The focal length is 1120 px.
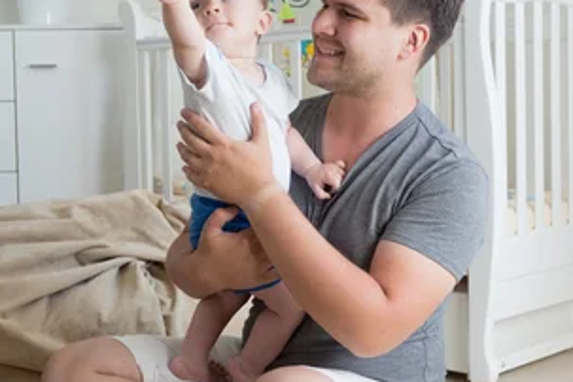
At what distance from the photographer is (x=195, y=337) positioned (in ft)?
5.33

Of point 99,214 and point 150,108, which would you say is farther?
point 150,108

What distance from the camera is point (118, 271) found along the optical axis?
2201 mm

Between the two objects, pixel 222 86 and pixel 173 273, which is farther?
pixel 173 273

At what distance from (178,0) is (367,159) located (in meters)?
0.39

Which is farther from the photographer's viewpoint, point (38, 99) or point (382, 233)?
point (38, 99)

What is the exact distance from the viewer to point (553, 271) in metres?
2.61

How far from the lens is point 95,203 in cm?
237

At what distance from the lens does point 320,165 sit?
4.80ft

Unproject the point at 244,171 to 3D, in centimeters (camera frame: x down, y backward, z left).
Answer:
(-2, -128, 5)

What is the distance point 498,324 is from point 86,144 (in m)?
1.54

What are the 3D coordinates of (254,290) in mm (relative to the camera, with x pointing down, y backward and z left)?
(131, -1482, 43)

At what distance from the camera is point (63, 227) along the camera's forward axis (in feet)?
7.43

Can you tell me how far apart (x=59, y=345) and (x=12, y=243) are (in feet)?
0.88

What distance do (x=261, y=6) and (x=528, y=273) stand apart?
131 cm

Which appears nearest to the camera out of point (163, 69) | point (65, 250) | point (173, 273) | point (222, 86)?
point (222, 86)

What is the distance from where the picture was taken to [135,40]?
337 cm

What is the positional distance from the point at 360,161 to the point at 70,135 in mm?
2146

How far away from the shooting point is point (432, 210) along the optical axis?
1.38m

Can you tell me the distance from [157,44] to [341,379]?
1.92 meters

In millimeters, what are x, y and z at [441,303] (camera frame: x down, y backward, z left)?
(147, -1466, -202)

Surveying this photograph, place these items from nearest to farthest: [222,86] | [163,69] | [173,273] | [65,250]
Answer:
[222,86] → [173,273] → [65,250] → [163,69]

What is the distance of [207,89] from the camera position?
51.0 inches
